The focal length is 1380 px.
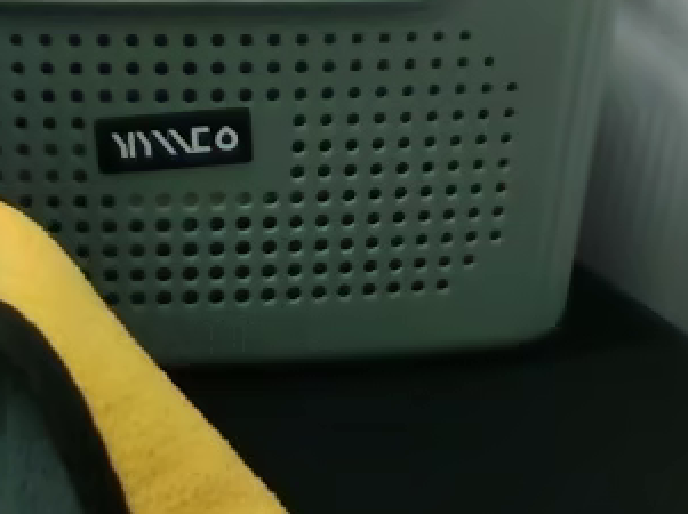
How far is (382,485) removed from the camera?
486mm

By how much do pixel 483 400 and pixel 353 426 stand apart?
0.06 meters

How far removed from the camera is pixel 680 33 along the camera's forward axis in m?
0.64

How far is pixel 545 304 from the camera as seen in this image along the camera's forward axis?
0.58 meters

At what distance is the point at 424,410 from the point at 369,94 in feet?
0.41

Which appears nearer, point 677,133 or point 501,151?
point 501,151

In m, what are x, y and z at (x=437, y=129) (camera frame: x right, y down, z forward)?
(0.035, -0.048, 0.524)

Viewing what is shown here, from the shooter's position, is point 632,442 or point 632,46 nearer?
point 632,442

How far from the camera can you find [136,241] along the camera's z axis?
20.46 inches

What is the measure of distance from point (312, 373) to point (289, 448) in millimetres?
63

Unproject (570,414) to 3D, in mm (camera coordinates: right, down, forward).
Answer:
(88, 62, 546)

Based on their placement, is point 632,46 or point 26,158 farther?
point 632,46

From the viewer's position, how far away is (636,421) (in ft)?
1.78

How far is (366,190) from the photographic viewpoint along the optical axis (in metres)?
0.53

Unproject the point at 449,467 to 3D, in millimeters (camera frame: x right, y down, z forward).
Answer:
(38, 76, 501)

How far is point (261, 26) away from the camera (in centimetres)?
49.0

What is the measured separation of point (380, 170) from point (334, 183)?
0.02 metres

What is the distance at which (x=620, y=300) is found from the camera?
0.65m

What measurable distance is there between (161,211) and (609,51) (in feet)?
0.59

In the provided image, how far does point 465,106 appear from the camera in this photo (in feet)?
1.72

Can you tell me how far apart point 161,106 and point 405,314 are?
5.33 inches
